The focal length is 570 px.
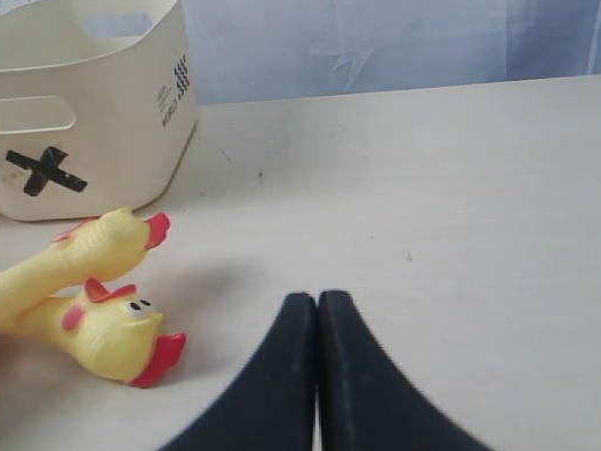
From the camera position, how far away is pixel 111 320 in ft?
1.112

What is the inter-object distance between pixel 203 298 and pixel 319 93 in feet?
1.567

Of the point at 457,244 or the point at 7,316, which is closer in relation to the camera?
the point at 7,316

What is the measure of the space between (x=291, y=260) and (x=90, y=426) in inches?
6.68

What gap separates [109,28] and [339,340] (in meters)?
0.667

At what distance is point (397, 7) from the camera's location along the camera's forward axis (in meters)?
0.724

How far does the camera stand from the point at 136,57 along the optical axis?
444 mm

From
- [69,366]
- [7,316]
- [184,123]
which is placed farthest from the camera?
[184,123]

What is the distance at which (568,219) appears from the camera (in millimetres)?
437

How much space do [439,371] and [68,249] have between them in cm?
23.7

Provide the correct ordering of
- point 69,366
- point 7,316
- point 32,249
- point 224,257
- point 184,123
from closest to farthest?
point 7,316 < point 69,366 < point 224,257 < point 32,249 < point 184,123

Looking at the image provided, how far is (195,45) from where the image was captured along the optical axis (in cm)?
78.2

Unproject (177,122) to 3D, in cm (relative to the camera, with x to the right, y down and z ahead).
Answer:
(-12.1, -10.1, 55.6)

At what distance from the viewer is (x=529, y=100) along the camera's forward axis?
612mm

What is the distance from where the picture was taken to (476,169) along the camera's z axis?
50.8 centimetres

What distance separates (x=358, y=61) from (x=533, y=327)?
0.513 meters

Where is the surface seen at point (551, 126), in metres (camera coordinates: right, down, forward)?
(0.250, -0.098, 0.557)

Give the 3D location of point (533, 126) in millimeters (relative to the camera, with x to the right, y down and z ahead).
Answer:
(233, -99, 560)

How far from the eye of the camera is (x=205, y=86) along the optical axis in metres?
0.819

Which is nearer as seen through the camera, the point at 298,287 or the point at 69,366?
the point at 69,366

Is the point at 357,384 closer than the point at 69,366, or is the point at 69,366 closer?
the point at 357,384

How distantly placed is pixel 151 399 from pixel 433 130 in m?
0.379

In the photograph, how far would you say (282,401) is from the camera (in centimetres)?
7.8
